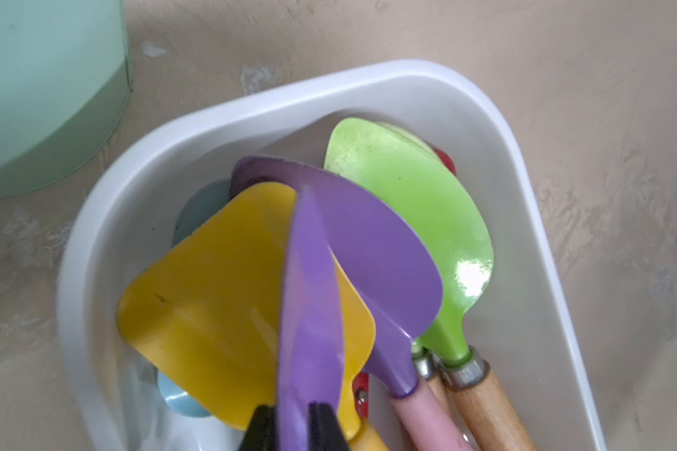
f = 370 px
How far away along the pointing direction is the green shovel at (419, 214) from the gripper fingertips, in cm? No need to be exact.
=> 7 cm forward.
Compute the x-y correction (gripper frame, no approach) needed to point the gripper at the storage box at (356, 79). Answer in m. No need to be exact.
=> It's 0.02 m to the right and 0.07 m up in the gripper's frame.
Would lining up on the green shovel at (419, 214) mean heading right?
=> yes
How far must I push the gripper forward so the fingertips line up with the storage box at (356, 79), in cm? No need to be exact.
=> 7 cm in the pointing direction.
